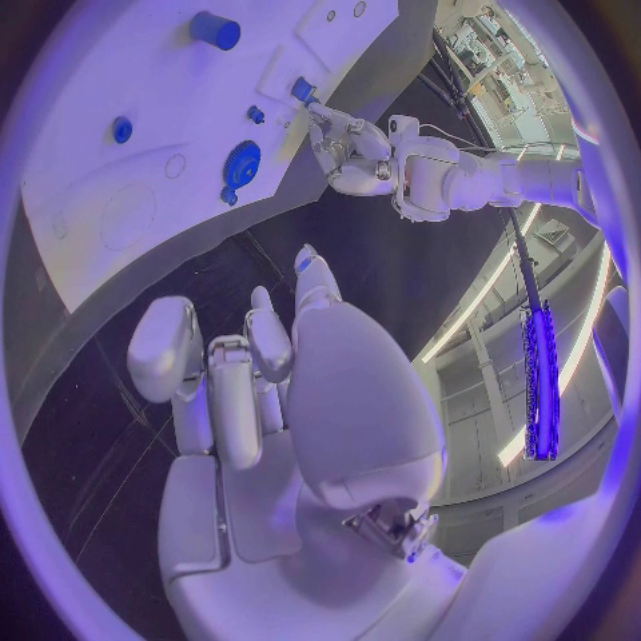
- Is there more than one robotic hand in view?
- Yes, there are two robotic hands in view.
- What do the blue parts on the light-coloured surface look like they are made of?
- Probably plastic
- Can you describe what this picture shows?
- A fisheye view looks past a pale robotic hand toward another robotic arm reaching for small blue parts on a light-coloured surface.
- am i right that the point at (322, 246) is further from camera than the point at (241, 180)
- Yes
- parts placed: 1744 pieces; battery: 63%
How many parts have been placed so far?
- 1744 pieces
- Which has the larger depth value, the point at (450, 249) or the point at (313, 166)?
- The point at (450, 249)
